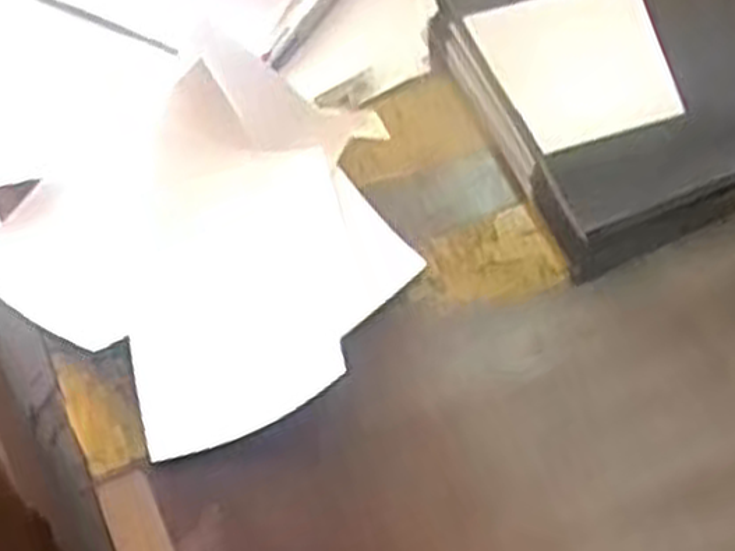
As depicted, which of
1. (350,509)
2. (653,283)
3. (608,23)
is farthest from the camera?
(608,23)

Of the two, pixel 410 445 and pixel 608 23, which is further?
pixel 608 23

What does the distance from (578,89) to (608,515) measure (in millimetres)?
219

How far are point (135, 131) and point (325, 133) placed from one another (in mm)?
97

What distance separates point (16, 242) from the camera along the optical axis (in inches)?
21.28

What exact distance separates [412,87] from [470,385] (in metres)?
0.18

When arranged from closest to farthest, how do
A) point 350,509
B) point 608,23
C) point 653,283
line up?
point 350,509 < point 653,283 < point 608,23

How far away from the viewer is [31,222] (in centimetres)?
54.3

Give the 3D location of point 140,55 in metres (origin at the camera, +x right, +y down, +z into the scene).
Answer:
(-0.119, -0.115, 0.571)

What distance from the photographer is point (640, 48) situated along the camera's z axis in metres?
0.58

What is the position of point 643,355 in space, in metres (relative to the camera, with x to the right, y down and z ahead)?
(0.126, 0.037, 0.511)

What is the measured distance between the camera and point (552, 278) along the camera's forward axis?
0.53m

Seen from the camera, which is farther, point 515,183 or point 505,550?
point 515,183

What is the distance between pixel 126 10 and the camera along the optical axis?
61.0cm

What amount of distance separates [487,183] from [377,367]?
12.1cm

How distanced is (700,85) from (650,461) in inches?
8.02

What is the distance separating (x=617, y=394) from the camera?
0.50 metres

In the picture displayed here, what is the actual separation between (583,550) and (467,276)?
140mm

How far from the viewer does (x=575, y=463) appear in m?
0.49

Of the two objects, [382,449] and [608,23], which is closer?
[382,449]

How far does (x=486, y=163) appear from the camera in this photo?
0.57 meters

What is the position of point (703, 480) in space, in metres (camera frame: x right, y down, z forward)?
(0.147, 0.090, 0.487)

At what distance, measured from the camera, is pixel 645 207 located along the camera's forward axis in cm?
54.4
